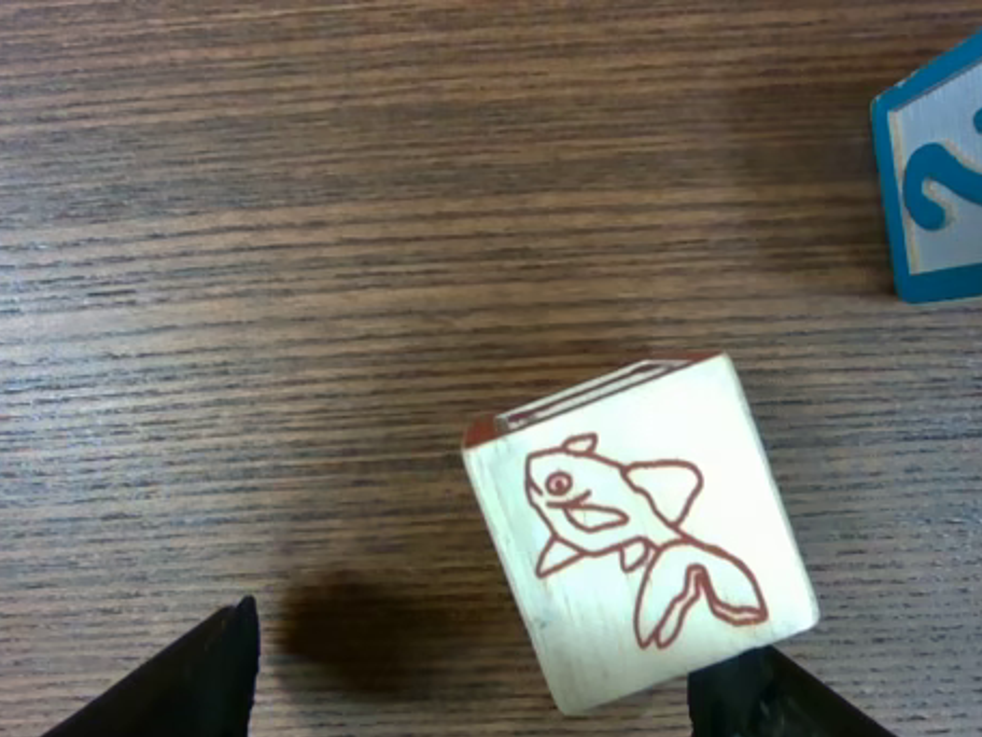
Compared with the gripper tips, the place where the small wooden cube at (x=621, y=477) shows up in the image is higher.
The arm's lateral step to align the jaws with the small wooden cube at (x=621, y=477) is 1.6cm to the right.
